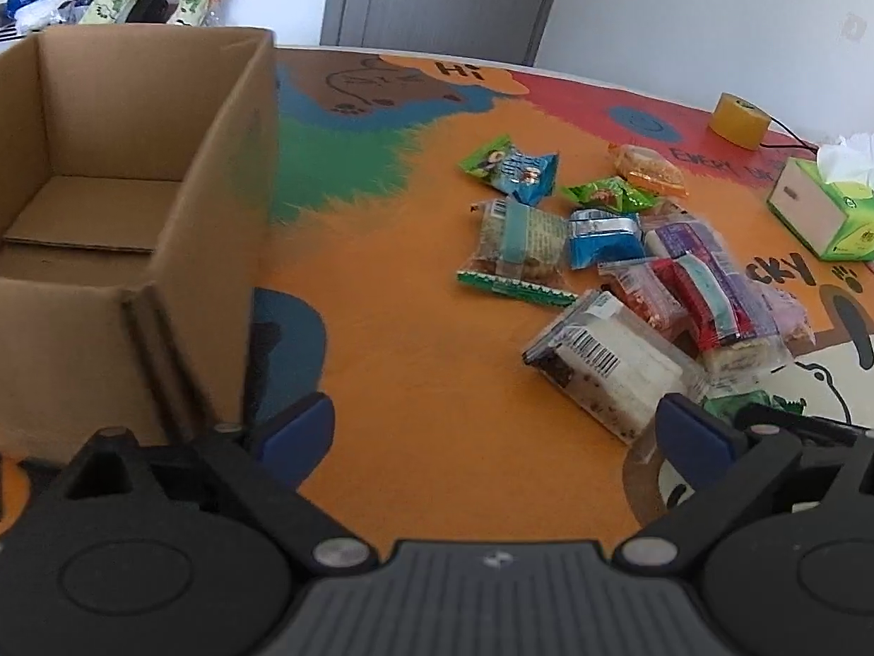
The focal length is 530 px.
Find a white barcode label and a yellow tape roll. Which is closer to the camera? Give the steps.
White barcode label: pixel (593, 354), depth ~ 21.8 cm
Yellow tape roll: pixel (735, 121), depth ~ 62.4 cm
Depths: 21.8 < 62.4
Closer to the camera: white barcode label
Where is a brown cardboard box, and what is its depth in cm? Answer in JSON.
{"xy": [107, 162], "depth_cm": 24.1}
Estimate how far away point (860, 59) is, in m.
0.775
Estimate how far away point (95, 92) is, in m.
0.215
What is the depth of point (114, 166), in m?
0.244
